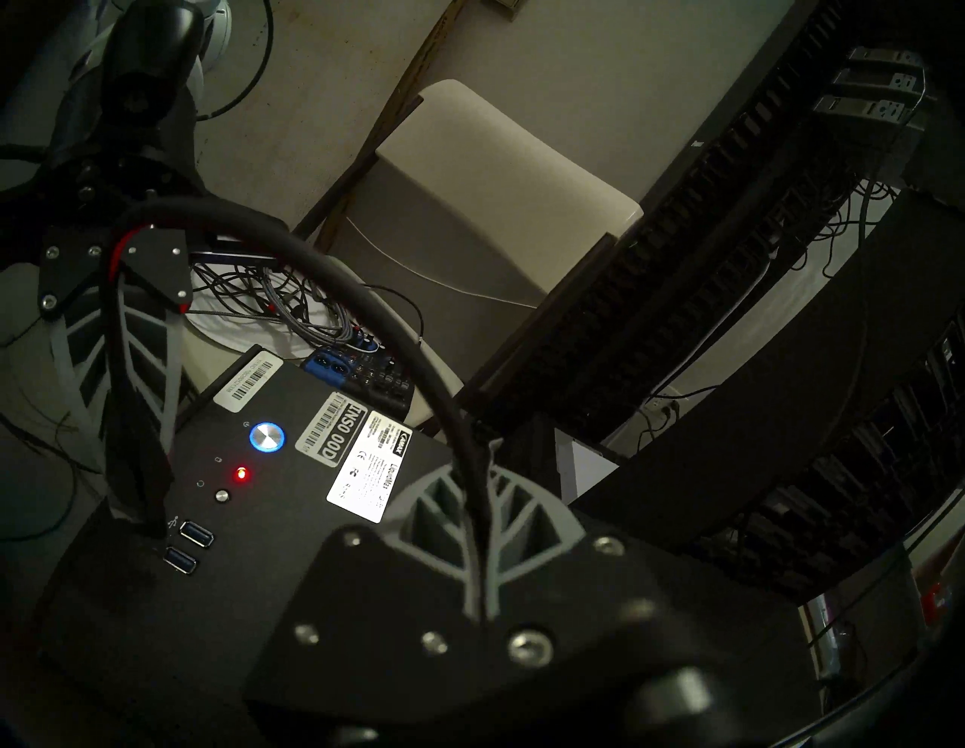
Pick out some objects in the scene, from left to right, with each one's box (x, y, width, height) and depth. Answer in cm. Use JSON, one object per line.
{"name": "black power strip", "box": [302, 336, 112, 85], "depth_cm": 49.8}
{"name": "white chair", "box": [332, 80, 310, 301], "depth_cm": 68.2}

